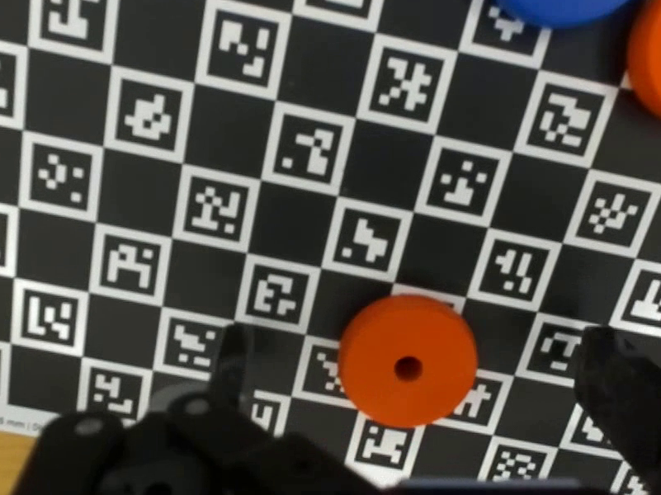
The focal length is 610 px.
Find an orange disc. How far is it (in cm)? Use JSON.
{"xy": [408, 397], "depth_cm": 16.0}
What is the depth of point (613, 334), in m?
0.146
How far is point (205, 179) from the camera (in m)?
0.153
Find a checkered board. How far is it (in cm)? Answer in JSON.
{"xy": [234, 137], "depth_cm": 15.0}
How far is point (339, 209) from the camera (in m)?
0.155
